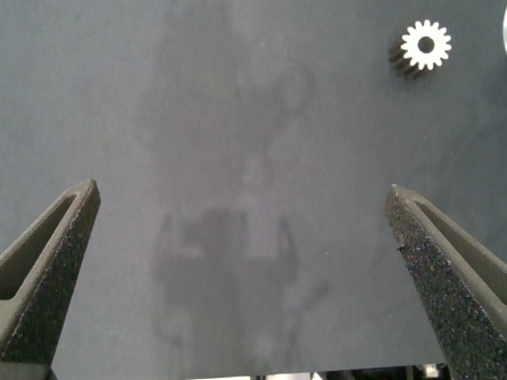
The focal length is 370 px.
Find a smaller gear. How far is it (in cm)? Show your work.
Pixel: (420, 51)
Endpoints: (406, 34), (438, 65)
Apparent span = sqrt((438 - 406)^2 + (65 - 34)^2) = 45 px
Physical span ≈ 3.9 cm
Distance from the camera = focal length * physical span / apparent span = 370 * 3.9 / 45 = 32.1 cm
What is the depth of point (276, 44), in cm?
34.5
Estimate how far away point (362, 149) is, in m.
0.344
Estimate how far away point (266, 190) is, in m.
0.346
